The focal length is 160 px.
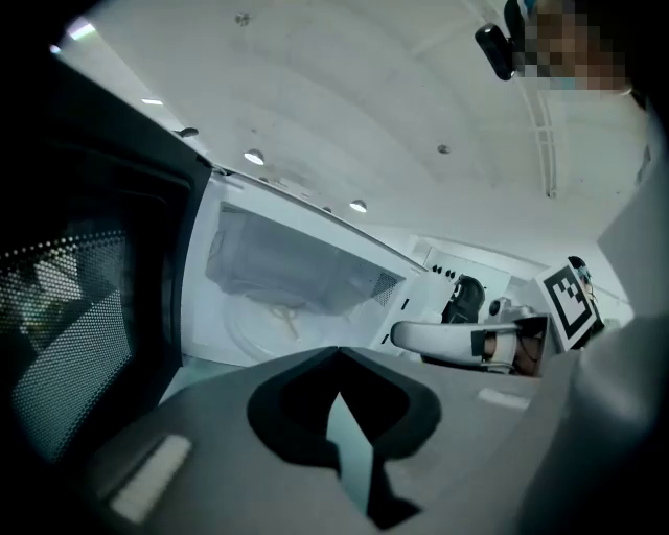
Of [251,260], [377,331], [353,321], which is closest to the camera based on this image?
[377,331]

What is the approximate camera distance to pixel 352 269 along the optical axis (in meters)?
0.39

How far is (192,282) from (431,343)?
226mm

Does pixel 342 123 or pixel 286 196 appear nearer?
pixel 286 196

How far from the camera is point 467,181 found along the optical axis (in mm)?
2371

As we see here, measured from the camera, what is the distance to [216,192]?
118 mm

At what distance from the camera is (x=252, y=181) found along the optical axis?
0.13 m

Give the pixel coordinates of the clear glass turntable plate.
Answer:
[275,322]

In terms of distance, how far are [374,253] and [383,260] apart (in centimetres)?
2.0

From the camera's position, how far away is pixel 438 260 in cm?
465.1

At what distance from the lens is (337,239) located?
0.597 ft

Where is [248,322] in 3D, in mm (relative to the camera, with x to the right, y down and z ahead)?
(-150, 94, 241)

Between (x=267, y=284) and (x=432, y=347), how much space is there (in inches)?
16.08

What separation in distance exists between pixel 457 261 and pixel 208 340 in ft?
17.95

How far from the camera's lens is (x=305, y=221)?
0.529ft

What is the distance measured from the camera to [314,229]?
0.550 feet

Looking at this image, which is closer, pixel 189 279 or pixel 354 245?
pixel 189 279

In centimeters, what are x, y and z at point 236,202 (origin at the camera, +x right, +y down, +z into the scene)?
(-9.5, -6.2, 12.9)
